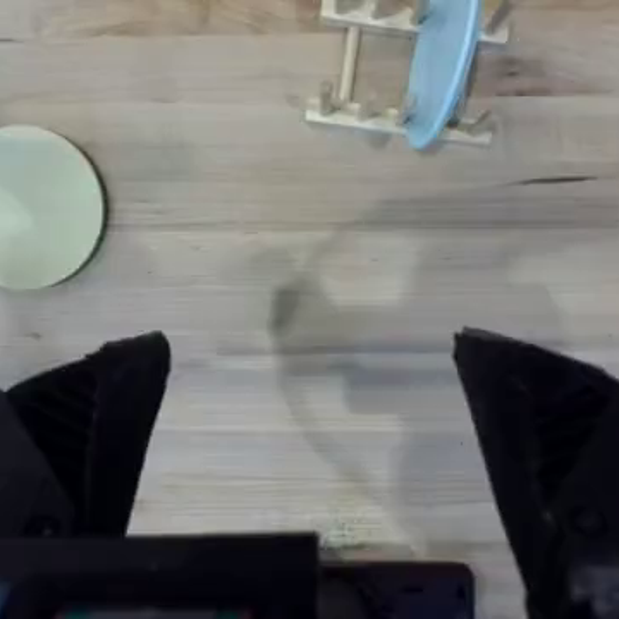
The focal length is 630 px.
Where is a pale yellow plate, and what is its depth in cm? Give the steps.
Position in the image: (21, 186)
Edge pixels: (24, 126), (24, 289)
Apparent size = 289 - 126 = 163 px
True size: about 11.7 cm
Depth = focal length * true size / apparent size = 630 * 11.7 / 163 = 45.2 cm
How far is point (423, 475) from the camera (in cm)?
45.9
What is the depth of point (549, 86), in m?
0.44
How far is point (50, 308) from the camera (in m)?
0.46
